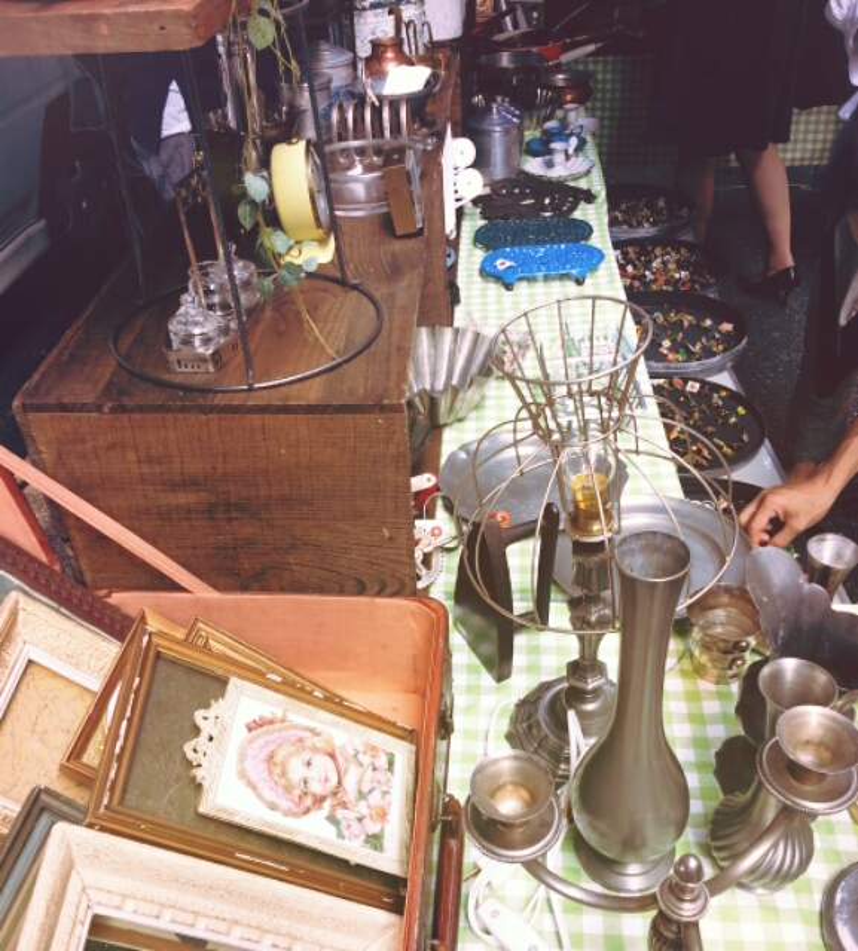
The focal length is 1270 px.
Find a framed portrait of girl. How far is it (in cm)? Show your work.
Position in the image: (307, 776)
Endpoints: (197, 722), (411, 823)
Size in pixels = sqrt((411 - 197)**2 + (823 - 722)**2) = 237 px
Physical size ~ 16.9 cm
Depth = focal length * physical size / size in pixels = 1270 * 16.9 / 237 = 90.6 cm
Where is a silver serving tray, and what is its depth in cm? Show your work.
Position in the image: (692, 532)
Endpoints: (561, 535), (750, 543)
Size in pixels = sqrt((750 - 561)**2 + (543 - 535)**2) = 189 px
Physical size ~ 18.4 cm
Depth = focal length * physical size / size in pixels = 1270 * 18.4 / 189 = 123.6 cm
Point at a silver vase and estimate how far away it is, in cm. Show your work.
Position in the image: (634, 734)
Endpoints: (622, 889), (655, 532)
Size in pixels = sqrt((655 - 622)**2 + (889 - 532)**2) = 359 px
Physical size ~ 24.5 cm
Depth = focal length * physical size / size in pixels = 1270 * 24.5 / 359 = 86.7 cm
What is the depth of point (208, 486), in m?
1.049
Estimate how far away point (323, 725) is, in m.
0.942
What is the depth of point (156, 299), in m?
1.154
